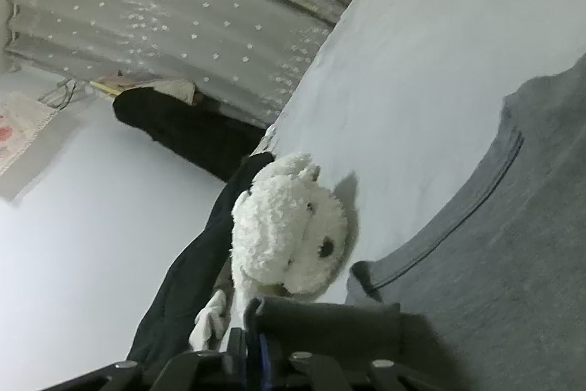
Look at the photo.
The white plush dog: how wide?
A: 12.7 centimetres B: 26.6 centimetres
A
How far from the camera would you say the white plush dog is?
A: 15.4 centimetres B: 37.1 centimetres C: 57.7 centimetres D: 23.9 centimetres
B
